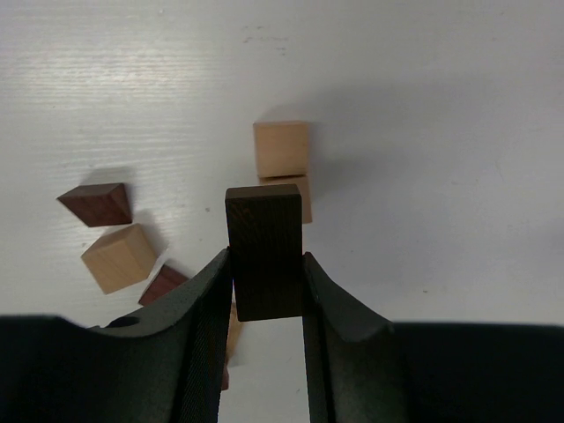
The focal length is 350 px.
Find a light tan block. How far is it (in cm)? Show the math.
Position in the image: (280, 141)
Edge pixels: (280, 121), (283, 175)
Size in pixels = √((283 - 280)² + (175 - 121)²) = 54 px
Real size ≈ 3.1 cm
Distance from the camera = focal length · real size / size in pixels = 350 · 3.1 / 54 = 20.1 cm
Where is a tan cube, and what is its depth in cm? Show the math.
Position in the image: (120, 260)
Edge pixels: (108, 235), (132, 284)
Size in pixels = √((132 - 108)² + (284 - 235)²) = 55 px
Real size ≈ 3.5 cm
Distance from the camera = focal length · real size / size in pixels = 350 · 3.5 / 55 = 22.3 cm
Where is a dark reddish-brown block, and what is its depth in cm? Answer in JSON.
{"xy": [99, 204], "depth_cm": 20.6}
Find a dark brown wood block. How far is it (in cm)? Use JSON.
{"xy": [263, 213], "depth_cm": 13.4}
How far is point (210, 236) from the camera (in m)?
0.242
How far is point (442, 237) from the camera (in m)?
0.262
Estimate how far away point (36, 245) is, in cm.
23.1
